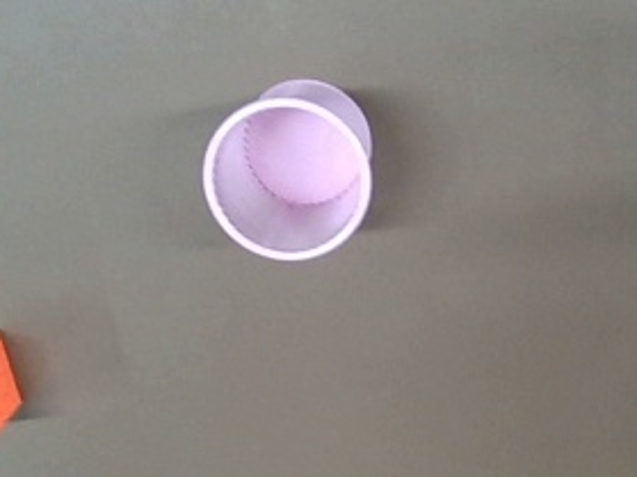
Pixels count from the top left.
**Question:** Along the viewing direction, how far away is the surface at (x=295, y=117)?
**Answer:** 55.1 cm

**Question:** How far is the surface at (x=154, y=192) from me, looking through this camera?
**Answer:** 59.1 cm

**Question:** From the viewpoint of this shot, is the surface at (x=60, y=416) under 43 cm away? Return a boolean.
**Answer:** false

